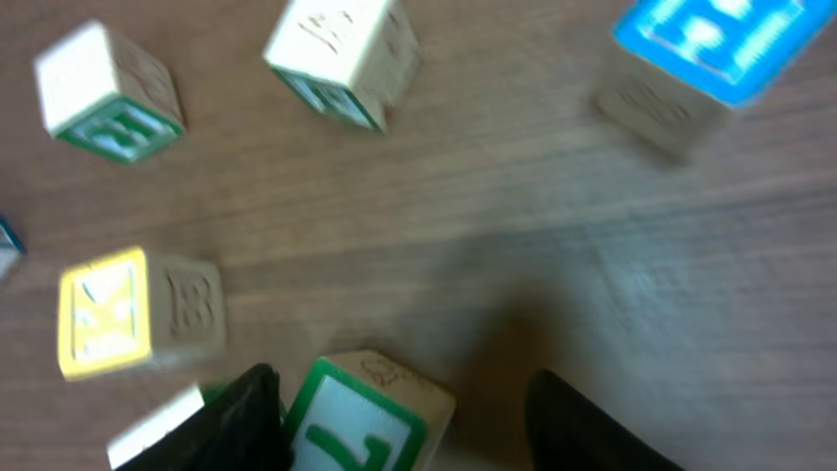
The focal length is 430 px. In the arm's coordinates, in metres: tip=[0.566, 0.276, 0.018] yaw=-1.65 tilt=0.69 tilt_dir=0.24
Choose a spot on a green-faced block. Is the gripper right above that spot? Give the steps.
Green-faced block: pixel (360, 425)
Spot straight below the gripper: (413, 389)
Gap right in the image ≈ -0.007 m
Gap up in the image ≈ -0.005 m
Image right, in the arm's axes = (cos(yaw), sin(yaw)) = (cos(-1.65), sin(-1.65)) = (-0.079, -0.997)
Image up, in the arm's axes = (-sin(yaw), cos(yaw)) = (0.997, -0.079)
Move = gap right × image right + gap up × image up = -0.007 × (-0.079, -0.997) + (-0.005) × (0.997, -0.079) = (-0.004, 0.007) m
New position = tip + move = (0.566, 0.276) + (-0.004, 0.007) = (0.562, 0.283) m
Distance to move = √((-0.004)² + 0.007²) = 0.008 m
Lined up (within 0.02 m)? 0.008 < 0.02, so yes
